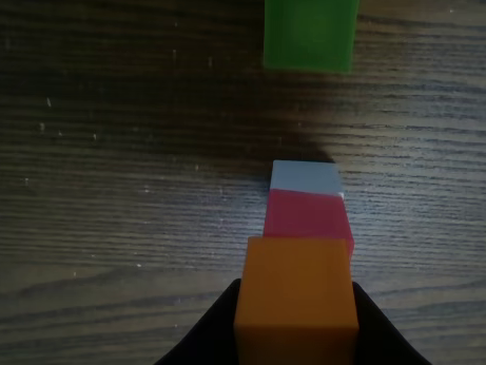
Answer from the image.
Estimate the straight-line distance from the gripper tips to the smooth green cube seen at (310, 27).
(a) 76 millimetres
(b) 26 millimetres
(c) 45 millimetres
(a) 76 millimetres
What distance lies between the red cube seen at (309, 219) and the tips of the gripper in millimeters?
25 millimetres.
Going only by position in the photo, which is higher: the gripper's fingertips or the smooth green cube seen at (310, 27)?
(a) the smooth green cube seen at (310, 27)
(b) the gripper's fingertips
(a) the smooth green cube seen at (310, 27)
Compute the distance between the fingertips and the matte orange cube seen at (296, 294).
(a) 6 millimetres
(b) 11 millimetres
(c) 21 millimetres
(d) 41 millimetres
(c) 21 millimetres
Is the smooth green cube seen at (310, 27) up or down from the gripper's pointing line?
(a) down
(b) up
(b) up
